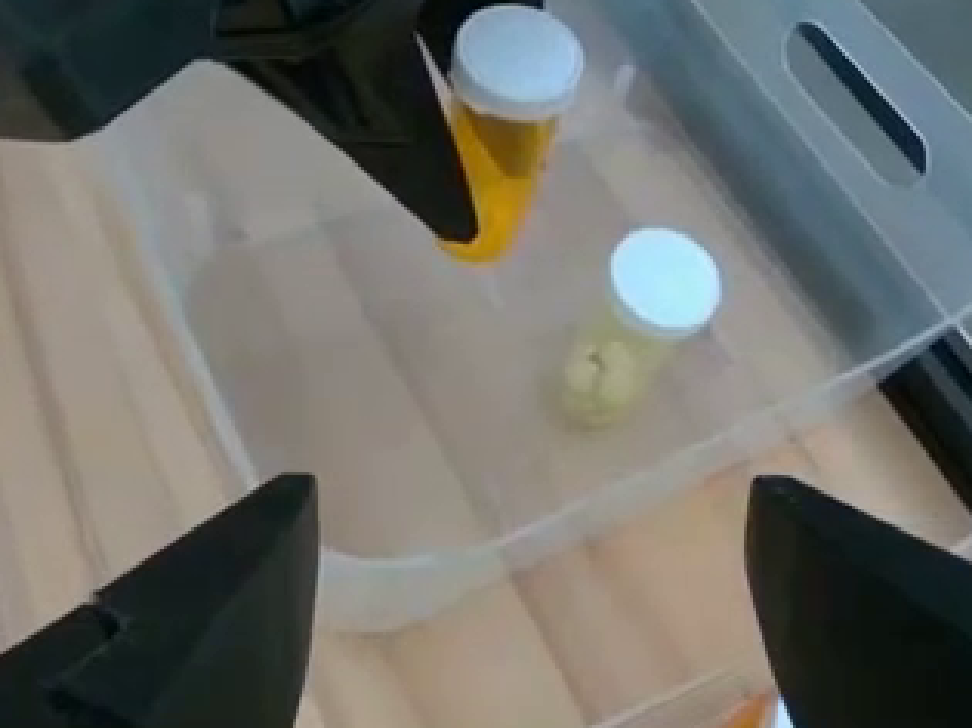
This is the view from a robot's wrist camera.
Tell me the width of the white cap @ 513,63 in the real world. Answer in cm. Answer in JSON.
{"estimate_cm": 2.6}
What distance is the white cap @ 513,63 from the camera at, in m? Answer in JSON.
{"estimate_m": 0.205}
